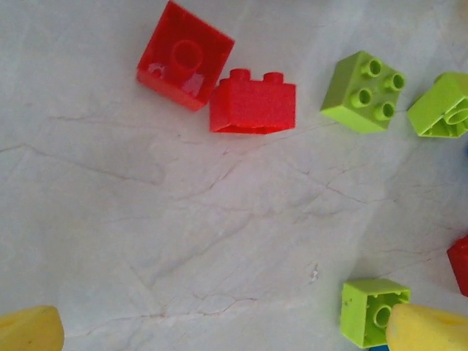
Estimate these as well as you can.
Q1. In a swap of the square green lego at (364, 87) and the long green lego at (456, 103), is the square green lego at (364, 87)'s trip across the image toward the right or left?
A) left
B) right
A1. B) right

Q2. Suppose a robot labels objects in order along a horizontal pass, and the square green lego at (364, 87) gets a later label than the long green lego at (456, 103). Did it start at the left or right?
A) right
B) left
A2. A) right

